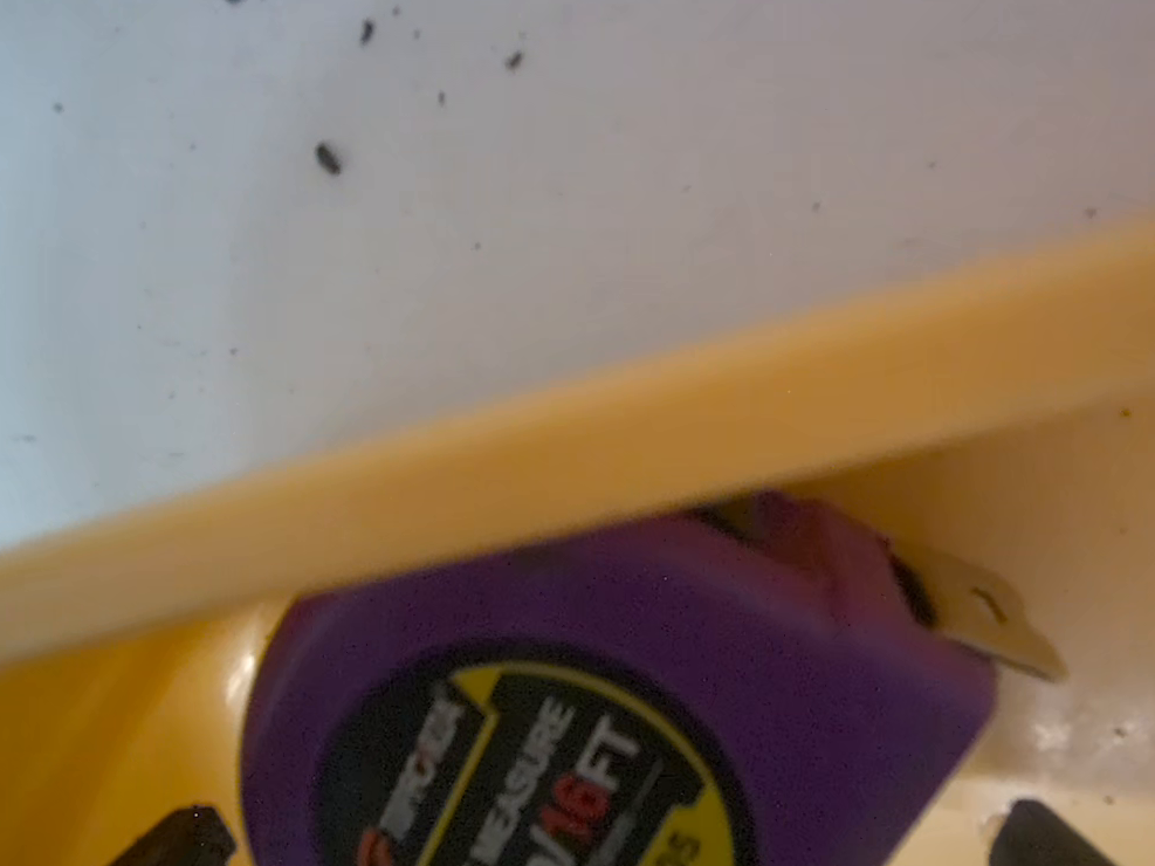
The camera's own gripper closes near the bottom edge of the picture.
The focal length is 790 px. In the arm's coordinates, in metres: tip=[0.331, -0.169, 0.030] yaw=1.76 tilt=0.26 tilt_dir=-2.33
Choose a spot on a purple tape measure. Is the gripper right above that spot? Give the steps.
Purple tape measure: pixel (596, 760)
Spot straight below the gripper: (610, 843)
Error right in the picture ≈ 0.000 m
Error up in the picture ≈ 0.022 m
Picture right, in the arm's axes = (cos(yaw), sin(yaw)) = (cos(1.76), sin(1.76)) = (-0.188, 0.982)
Picture up, in the arm's axes = (-sin(yaw), cos(yaw)) = (-0.982, -0.188)
Move = error right × picture right + error up × picture up = 0.000 × (-0.188, 0.982) + 0.022 × (-0.982, -0.188) = (-0.022, -0.004) m
Target = tip + move = (0.331, -0.169) + (-0.022, -0.004) = (0.309, -0.173) m
Distance to move = √((-0.022)² + (-0.004)²) = 0.022 m
Lined up (within 0.02 m)? 0.022 ≥ 0.02, so no
